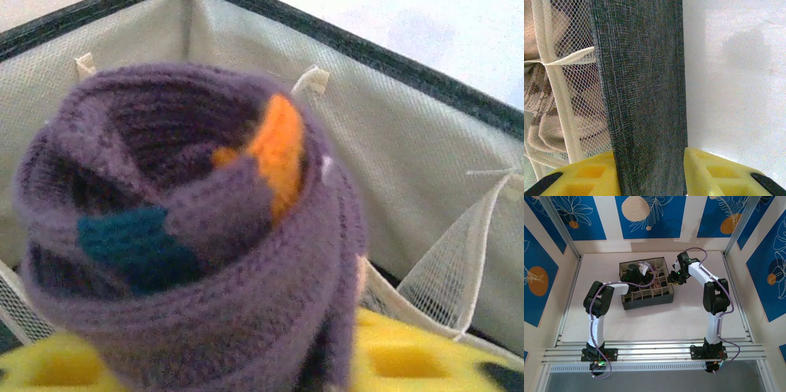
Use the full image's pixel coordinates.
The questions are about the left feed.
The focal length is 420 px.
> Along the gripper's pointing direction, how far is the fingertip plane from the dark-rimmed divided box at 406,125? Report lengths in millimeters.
77 millimeters
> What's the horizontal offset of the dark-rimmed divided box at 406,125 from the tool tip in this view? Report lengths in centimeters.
right by 6.1 centimeters
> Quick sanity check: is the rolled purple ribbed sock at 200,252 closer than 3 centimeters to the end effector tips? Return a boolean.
false
